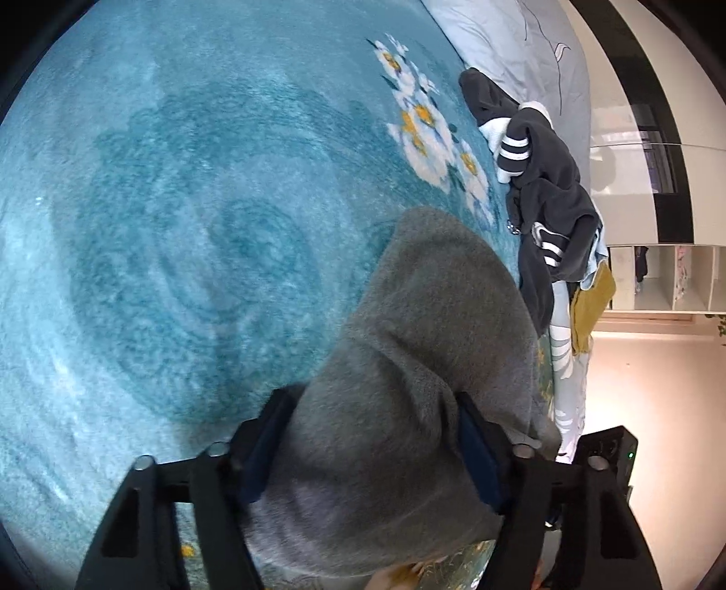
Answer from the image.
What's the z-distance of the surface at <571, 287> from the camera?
Around 40.2 cm.
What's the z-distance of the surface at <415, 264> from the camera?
Around 14.0 cm.
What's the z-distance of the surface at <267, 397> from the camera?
Around 10.9 cm.
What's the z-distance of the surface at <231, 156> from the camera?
Around 9.5 cm.
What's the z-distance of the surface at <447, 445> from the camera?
Around 10.9 cm.
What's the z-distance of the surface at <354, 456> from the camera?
Around 9.9 cm.
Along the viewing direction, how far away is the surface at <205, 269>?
Around 9.0 cm.
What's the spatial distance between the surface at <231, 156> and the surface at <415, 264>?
Around 10.3 cm.
